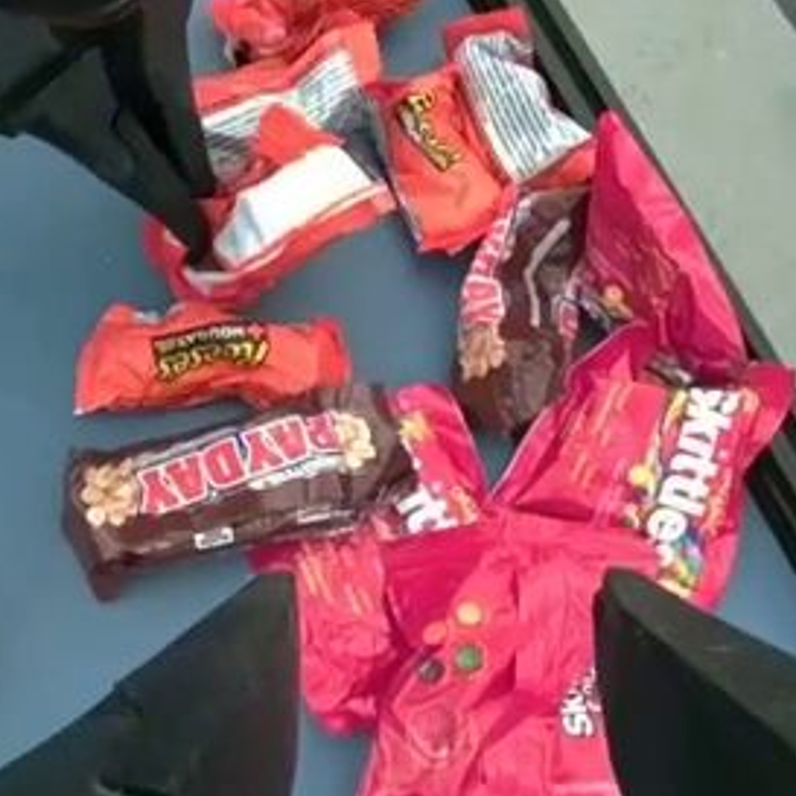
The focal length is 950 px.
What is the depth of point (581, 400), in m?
0.27
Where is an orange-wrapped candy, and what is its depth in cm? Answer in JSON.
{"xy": [188, 357], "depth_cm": 25.8}
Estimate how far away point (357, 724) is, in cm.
24.2
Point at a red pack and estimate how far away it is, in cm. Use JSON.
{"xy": [485, 791], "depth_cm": 22.6}
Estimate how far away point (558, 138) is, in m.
0.29
